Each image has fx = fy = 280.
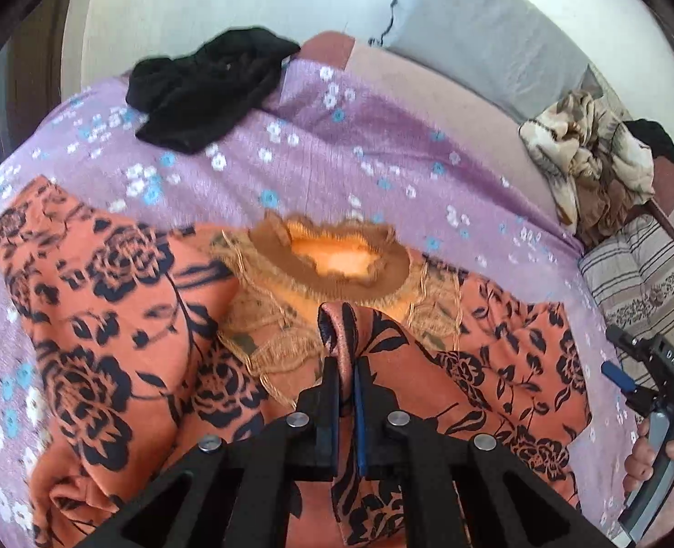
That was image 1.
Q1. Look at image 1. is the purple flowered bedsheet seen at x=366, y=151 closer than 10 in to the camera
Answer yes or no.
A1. no

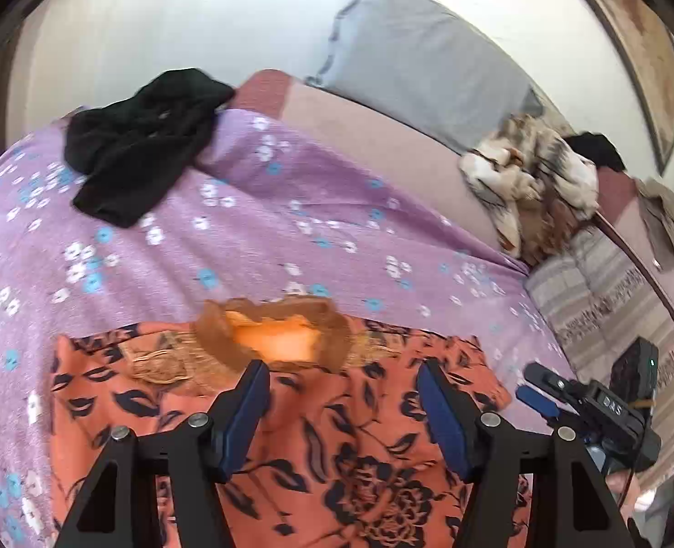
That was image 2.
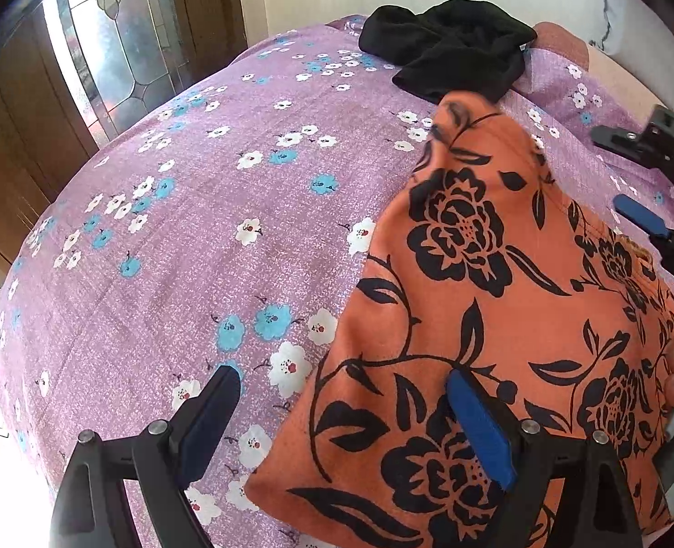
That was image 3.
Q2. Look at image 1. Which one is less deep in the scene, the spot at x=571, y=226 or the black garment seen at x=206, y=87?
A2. the black garment seen at x=206, y=87

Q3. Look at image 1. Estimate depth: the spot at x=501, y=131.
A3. around 18.3 in

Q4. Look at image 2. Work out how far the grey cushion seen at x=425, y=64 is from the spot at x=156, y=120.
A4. around 22.2 in

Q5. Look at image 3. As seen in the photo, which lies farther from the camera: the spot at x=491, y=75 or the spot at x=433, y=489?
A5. the spot at x=491, y=75

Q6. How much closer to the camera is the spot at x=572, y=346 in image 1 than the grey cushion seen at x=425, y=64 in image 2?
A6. 9.7 in

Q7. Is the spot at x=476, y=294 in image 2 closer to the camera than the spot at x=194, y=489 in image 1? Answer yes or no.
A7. no

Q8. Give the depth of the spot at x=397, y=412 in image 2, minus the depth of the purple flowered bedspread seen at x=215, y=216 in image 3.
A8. 1.5 in

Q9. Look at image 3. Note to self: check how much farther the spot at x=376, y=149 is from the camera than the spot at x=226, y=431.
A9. around 4.6 in

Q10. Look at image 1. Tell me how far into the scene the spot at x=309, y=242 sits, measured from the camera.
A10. around 10.1 in

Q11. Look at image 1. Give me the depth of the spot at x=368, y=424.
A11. around 3.0 in

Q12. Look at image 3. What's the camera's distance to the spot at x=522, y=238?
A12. around 5.8 in

